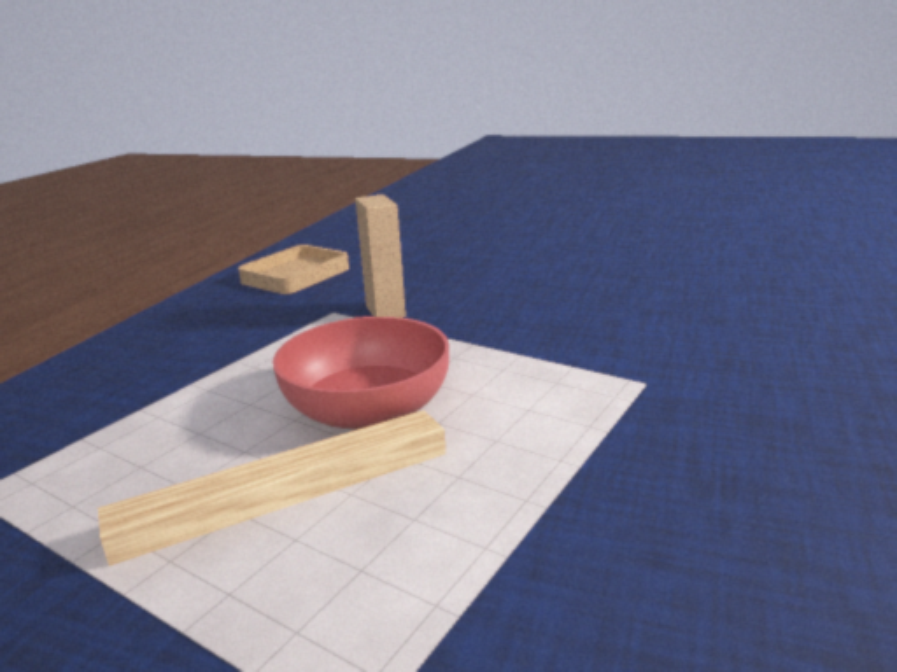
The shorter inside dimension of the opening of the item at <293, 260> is 7 cm.
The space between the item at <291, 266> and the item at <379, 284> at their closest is 9 cm.
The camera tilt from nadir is 66 degrees.
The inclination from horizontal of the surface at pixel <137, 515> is 0 degrees.
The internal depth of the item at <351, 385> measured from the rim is 3 cm.
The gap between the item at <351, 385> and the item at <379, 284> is 8 cm.
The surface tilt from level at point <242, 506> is 90 degrees.
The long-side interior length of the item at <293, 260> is 9 cm.
